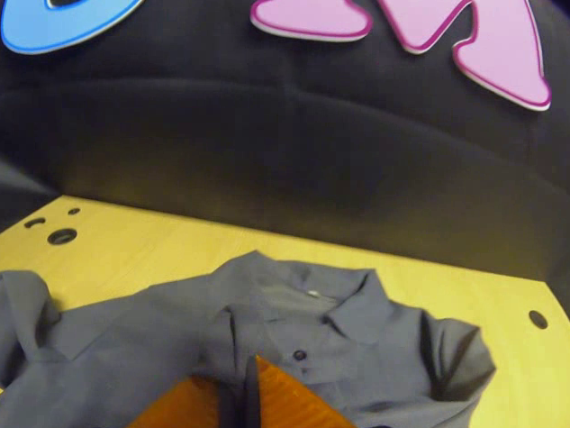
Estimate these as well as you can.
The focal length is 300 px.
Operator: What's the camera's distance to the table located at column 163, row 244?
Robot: 15.5in.
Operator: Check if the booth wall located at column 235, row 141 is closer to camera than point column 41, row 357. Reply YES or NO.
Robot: NO.
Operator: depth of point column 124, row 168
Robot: 15.2in.
